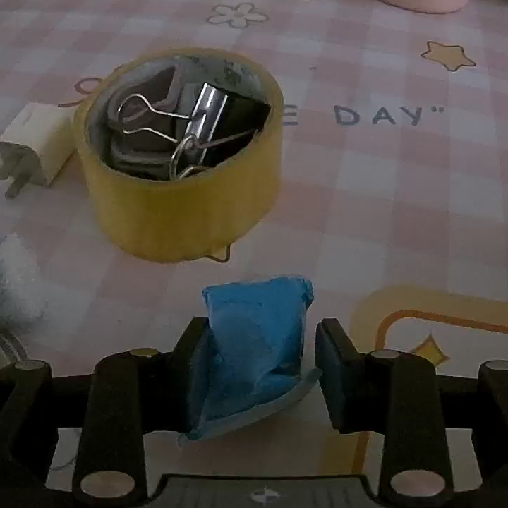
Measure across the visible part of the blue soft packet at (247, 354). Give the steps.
True span ≈ 3.8 cm
Opposite edges: (243, 282), (251, 422)
Apparent span = √((251 − 243)² + (422 − 282)²) = 140 px
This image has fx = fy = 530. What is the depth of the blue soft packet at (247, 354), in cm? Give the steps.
Distance = focal length × true span / apparent span = 530 × 3.8 / 140 = 14.4 cm
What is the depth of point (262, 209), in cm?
22.1
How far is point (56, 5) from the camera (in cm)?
36.2
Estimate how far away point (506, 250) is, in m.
0.212
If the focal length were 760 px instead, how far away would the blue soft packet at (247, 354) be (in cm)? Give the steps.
Distance = focal length × true span / apparent span = 760 × 3.8 / 140 = 20.6 cm
